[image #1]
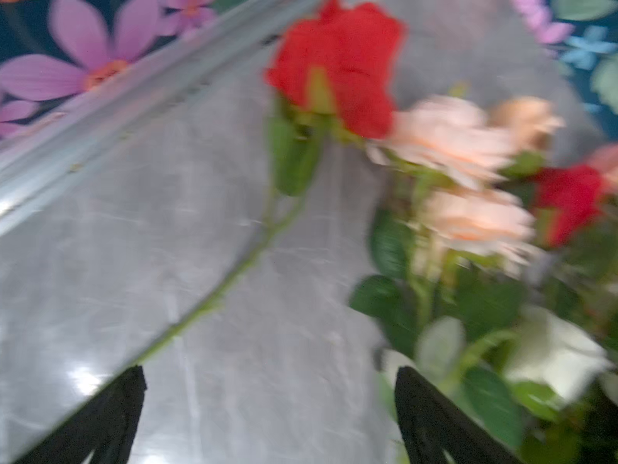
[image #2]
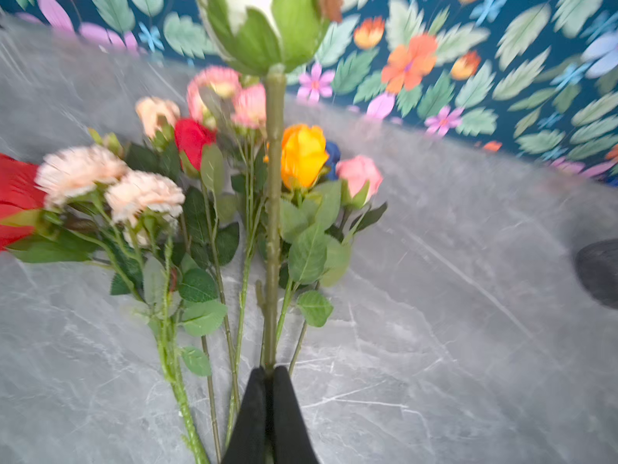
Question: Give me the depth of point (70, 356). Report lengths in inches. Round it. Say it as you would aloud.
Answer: Eight inches.

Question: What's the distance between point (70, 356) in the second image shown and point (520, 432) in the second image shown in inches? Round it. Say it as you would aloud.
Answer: Nineteen inches.

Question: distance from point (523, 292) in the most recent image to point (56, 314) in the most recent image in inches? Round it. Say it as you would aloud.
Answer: Twenty-three inches.

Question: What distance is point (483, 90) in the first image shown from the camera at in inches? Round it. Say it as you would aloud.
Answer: Eleven inches.

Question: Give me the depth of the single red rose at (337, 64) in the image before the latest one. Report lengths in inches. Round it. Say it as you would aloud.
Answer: Six inches.

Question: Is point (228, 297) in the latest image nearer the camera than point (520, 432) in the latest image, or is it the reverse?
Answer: Point (228, 297) in the latest image.

